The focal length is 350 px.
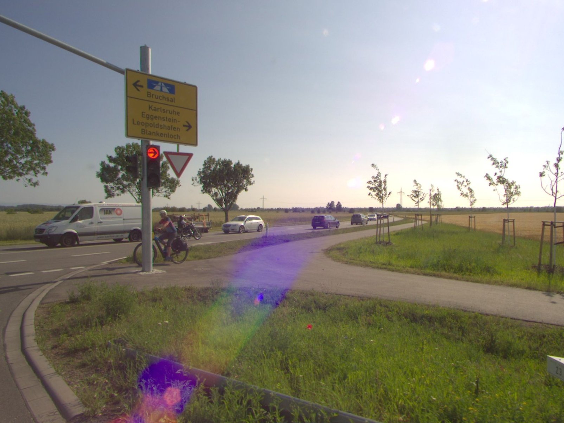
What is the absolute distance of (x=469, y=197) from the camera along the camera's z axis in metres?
34.6

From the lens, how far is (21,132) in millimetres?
29064

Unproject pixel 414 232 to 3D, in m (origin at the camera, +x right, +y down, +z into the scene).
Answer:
(11.55, 1.79, 29.48)

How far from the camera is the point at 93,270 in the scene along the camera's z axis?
32.5ft

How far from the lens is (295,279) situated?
9.57 m

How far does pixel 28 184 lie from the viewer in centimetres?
3066

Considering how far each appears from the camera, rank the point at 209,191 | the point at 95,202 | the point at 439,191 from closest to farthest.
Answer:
the point at 95,202 → the point at 209,191 → the point at 439,191

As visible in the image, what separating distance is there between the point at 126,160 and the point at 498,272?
3648 cm

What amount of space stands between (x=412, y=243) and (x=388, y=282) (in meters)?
13.1

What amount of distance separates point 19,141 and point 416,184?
33.3 meters

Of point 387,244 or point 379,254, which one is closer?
point 379,254

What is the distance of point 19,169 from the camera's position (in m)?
27.5

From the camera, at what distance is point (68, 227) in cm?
1864

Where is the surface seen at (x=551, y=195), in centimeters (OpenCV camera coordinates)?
(997, -59, 1218)

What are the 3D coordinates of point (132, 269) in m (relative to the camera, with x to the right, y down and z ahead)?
(-4.35, 1.62, 10.36)

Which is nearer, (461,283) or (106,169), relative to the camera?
(461,283)

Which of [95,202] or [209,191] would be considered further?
[209,191]

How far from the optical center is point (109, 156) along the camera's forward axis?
37623 millimetres

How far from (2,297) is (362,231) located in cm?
3092

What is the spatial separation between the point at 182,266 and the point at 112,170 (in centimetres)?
3030

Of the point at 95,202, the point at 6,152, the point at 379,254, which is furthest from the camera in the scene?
the point at 6,152

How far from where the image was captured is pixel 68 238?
18.6m

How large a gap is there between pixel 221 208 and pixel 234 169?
656 centimetres
